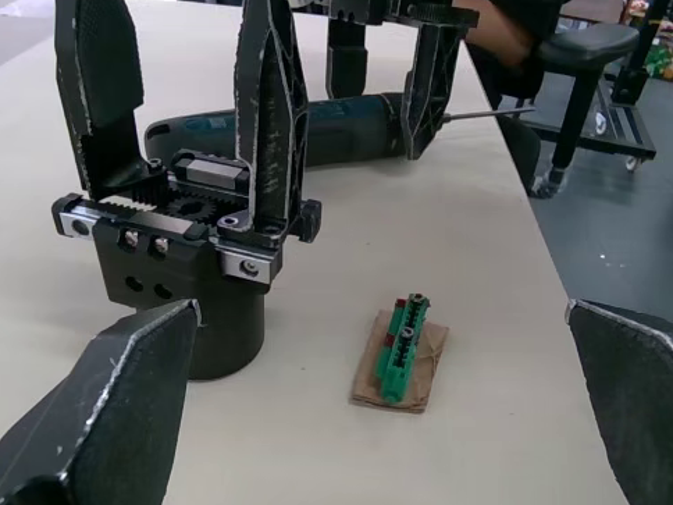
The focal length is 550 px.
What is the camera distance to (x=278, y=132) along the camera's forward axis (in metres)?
0.153

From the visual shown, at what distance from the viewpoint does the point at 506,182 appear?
1.129ft

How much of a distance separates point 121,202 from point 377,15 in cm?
17.9

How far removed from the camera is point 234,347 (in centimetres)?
19.7

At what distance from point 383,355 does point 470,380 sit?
0.123 ft

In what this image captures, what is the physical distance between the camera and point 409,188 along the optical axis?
12.88 inches

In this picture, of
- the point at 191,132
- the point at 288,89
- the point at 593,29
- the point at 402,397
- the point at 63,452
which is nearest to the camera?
the point at 63,452

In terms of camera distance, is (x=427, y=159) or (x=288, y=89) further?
(x=427, y=159)

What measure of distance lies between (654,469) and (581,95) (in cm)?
100.6

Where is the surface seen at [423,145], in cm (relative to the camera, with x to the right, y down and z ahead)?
(5.2, -6.4, 33.2)

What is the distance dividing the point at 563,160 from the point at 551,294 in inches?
33.49

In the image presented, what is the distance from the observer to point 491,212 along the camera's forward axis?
31.3cm

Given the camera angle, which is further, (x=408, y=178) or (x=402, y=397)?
(x=408, y=178)

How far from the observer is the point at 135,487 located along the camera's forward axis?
0.231ft

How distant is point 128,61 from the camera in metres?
0.168

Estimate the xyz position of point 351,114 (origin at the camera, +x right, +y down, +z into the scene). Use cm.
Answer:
(0.9, -8.0, 32.5)

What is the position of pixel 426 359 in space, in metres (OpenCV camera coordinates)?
(0.035, 0.042, 0.212)

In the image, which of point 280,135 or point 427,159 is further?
point 427,159

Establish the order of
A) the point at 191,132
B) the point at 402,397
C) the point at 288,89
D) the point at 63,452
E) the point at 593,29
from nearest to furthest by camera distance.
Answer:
the point at 63,452 < the point at 288,89 < the point at 402,397 < the point at 191,132 < the point at 593,29

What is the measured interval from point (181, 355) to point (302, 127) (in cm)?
9.3

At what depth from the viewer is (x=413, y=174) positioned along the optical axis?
1.122ft

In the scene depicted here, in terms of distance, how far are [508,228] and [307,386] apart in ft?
0.513

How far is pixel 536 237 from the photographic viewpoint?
0.296m
